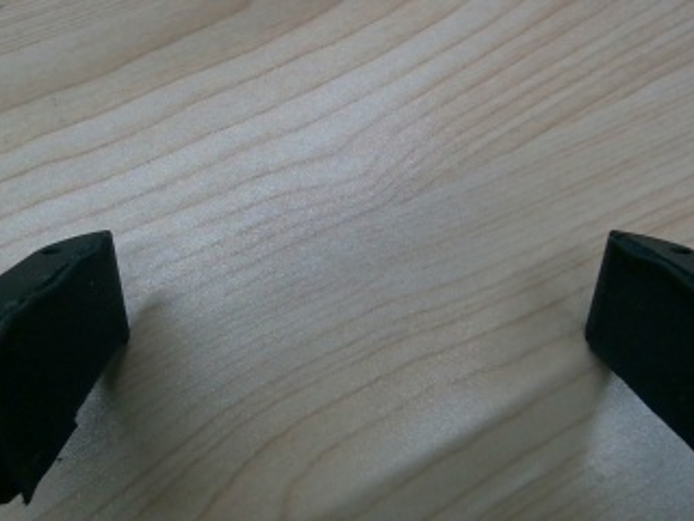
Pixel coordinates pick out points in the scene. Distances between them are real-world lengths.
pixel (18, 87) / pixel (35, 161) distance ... 24 millimetres
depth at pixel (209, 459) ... 90 millimetres
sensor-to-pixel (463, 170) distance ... 117 millimetres
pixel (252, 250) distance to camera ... 106 millimetres
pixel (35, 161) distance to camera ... 109 millimetres
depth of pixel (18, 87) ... 117 millimetres
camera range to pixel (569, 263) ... 110 millimetres
